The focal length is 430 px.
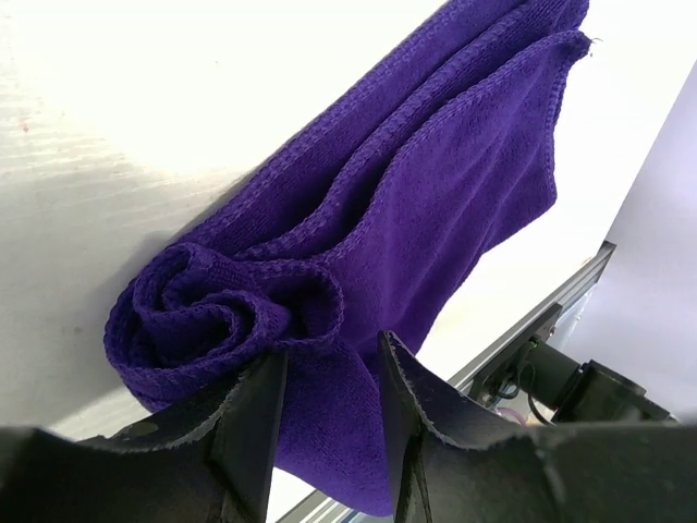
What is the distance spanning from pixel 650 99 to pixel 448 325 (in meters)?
0.316

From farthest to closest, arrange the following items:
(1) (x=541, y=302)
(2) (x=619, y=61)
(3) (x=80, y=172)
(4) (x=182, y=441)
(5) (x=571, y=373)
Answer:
(1) (x=541, y=302) > (5) (x=571, y=373) > (2) (x=619, y=61) > (3) (x=80, y=172) > (4) (x=182, y=441)

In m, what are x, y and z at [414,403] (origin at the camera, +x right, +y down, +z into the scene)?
(0.012, 0.027, 0.083)

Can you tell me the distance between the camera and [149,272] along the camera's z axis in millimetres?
112

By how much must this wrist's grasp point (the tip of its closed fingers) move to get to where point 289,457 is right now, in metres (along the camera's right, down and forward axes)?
(-0.016, 0.045, 0.004)

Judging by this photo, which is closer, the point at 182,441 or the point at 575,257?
the point at 182,441

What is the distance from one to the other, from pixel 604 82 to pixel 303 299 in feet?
0.948

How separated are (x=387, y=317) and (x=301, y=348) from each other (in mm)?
63

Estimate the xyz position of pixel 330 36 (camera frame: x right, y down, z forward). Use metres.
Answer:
(-0.007, -0.066, 0.122)

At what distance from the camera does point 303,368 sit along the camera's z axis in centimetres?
14.2

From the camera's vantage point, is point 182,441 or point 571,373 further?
point 571,373

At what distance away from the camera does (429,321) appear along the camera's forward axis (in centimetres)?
22.0

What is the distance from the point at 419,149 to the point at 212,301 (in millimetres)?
88

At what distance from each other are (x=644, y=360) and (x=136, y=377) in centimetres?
80.5

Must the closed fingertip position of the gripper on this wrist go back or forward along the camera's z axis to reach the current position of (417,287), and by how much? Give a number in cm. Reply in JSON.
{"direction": "forward", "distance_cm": 5.4}

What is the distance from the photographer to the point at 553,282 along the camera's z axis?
49.8 centimetres

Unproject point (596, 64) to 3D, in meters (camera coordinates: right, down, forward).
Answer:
(0.156, -0.130, 0.272)

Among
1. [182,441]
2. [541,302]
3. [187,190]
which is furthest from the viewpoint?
[541,302]

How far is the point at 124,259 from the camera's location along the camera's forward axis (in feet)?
0.363

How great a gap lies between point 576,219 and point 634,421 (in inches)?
8.00

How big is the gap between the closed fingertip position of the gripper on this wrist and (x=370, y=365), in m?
0.042

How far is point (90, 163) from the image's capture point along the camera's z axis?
0.094 metres

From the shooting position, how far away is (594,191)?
1.398ft

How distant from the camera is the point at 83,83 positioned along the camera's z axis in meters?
0.086

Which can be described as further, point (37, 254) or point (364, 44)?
point (364, 44)

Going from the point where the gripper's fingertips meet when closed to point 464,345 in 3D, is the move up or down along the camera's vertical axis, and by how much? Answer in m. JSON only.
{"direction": "down", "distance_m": 0.045}

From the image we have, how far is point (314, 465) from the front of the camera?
0.158 metres
